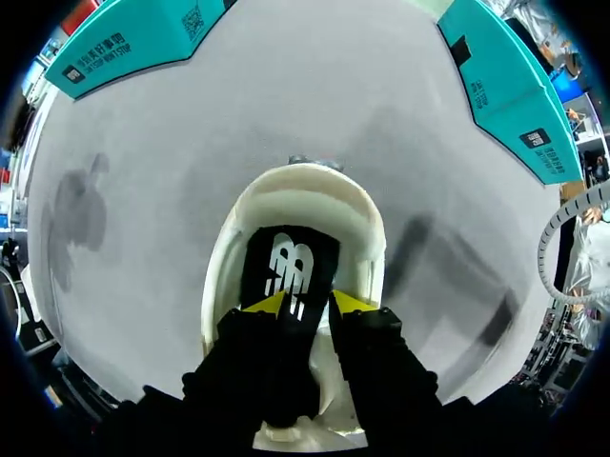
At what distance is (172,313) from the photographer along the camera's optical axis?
0.504ft

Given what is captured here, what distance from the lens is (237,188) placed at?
0.540 feet

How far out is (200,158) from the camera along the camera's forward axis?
162mm

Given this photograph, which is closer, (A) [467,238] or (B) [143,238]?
(B) [143,238]

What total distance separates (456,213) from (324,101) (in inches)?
7.37

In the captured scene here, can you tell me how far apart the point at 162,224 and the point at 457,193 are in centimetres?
31.4

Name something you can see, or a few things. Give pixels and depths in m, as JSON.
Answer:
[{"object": "flat black insole", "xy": [288, 263], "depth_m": 0.108}]

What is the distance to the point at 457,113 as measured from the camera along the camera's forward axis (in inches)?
7.57

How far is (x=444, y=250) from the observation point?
7.19 inches

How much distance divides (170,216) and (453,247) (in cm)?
29.5

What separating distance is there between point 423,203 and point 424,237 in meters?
0.04

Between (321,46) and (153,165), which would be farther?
(321,46)

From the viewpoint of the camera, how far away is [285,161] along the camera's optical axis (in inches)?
6.66

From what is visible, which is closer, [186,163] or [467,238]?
[186,163]

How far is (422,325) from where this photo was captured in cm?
17.8

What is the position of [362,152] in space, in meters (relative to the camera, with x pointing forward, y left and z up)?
(0.176, -0.049, 0.062)

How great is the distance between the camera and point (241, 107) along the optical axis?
6.57 inches

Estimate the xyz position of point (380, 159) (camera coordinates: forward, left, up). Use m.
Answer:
(0.178, -0.068, 0.057)
